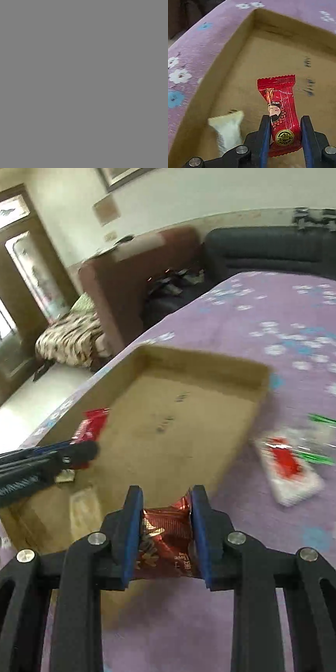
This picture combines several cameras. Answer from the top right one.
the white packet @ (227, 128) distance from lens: 5.1 inches.
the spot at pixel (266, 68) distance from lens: 7.9 inches.
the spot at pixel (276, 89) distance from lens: 4.9 inches.
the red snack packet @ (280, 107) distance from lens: 4.5 inches.
